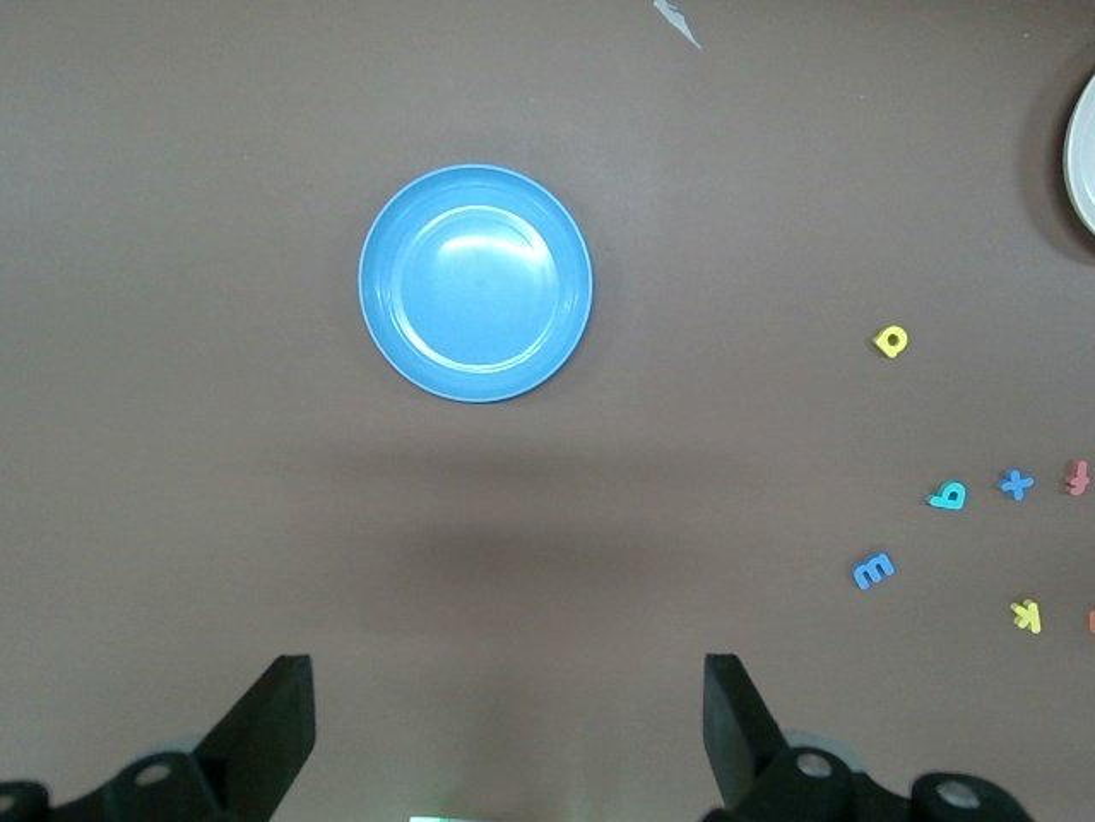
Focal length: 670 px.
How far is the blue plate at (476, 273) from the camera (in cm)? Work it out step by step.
True size ≈ 19.7 cm
Edge pixels: (475, 165), (475, 401)
Size in the image = 401 - 165 = 236 px
Distance = focal length * true size / size in the image = 670 * 19.7 / 236 = 55.9 cm
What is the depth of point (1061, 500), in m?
0.628
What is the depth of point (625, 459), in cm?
61.0
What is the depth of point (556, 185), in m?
0.567
